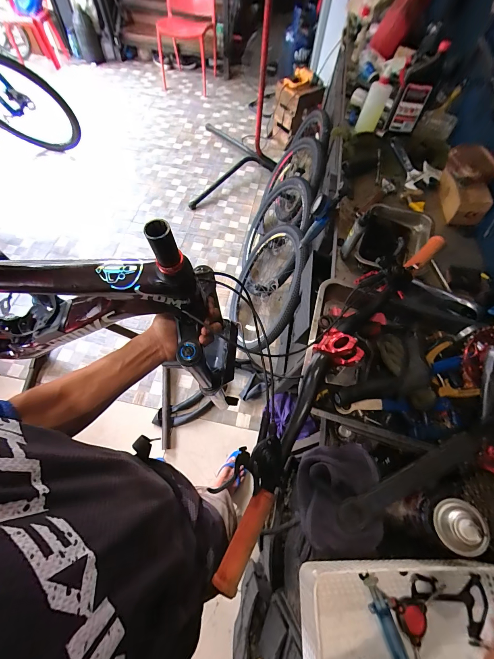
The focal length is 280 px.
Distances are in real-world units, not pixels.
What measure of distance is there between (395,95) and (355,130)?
0.152 metres

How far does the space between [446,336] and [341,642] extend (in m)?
0.571

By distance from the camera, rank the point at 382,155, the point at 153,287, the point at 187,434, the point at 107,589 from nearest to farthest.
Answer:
the point at 107,589 < the point at 153,287 < the point at 382,155 < the point at 187,434

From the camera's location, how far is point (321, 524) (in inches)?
18.39

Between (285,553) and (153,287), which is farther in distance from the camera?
(285,553)

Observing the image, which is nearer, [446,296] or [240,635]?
[446,296]

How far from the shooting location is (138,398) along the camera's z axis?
139.1 cm

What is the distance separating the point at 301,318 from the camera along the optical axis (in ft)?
3.309

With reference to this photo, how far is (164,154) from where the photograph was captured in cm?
226.0

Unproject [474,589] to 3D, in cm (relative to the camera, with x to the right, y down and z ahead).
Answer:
(36.4, 41.9, 45.1)

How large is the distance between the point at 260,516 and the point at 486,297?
0.711 m

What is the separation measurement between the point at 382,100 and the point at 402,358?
1012 mm

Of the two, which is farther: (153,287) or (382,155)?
(382,155)

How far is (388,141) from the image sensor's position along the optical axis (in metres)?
1.061

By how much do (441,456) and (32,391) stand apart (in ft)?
2.126

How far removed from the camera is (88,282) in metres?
0.388

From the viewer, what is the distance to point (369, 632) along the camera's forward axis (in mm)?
402

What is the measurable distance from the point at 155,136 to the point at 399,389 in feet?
8.860

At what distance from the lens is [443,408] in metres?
0.519

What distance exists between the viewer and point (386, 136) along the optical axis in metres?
1.072

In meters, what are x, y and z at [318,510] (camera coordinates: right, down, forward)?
(0.121, 0.311, 0.476)

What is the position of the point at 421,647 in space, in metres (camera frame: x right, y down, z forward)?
(0.256, 0.468, 0.409)

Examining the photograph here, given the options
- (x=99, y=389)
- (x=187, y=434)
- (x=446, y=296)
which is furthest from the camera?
(x=187, y=434)
